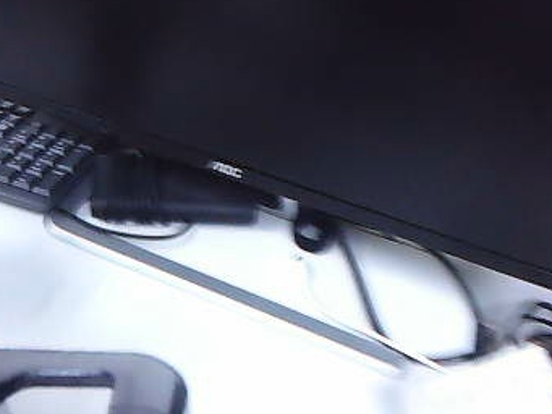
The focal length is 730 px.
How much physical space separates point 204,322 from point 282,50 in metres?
0.216

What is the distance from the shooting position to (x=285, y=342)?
1.857 ft

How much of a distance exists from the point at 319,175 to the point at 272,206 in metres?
0.123

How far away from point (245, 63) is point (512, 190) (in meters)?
0.200

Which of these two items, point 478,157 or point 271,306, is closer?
point 478,157

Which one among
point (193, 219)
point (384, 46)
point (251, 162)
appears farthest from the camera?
point (193, 219)

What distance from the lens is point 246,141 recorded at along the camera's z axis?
55.1cm

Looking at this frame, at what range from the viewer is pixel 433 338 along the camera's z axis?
0.594 meters

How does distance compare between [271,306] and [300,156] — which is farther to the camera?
[271,306]

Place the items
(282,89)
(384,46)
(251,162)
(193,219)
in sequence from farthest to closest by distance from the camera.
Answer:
(193,219), (251,162), (282,89), (384,46)

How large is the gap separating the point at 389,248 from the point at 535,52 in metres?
0.271

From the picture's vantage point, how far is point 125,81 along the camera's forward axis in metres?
0.560

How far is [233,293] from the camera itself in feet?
1.929

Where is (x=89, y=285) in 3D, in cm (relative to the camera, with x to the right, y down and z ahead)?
(-14.6, 6.1, 57.7)

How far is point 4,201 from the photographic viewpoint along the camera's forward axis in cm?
62.0

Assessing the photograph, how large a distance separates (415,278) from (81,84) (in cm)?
32.6

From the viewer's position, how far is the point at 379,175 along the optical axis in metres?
0.527

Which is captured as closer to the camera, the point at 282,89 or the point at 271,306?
the point at 282,89

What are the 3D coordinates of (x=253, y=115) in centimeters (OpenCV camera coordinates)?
(-1.7, -6.7, 53.5)

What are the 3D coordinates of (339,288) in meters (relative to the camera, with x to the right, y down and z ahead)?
(0.052, 0.068, 0.623)

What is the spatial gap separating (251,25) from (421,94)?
123 mm

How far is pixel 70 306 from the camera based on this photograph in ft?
1.823

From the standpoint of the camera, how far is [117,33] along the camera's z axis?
53.8 centimetres
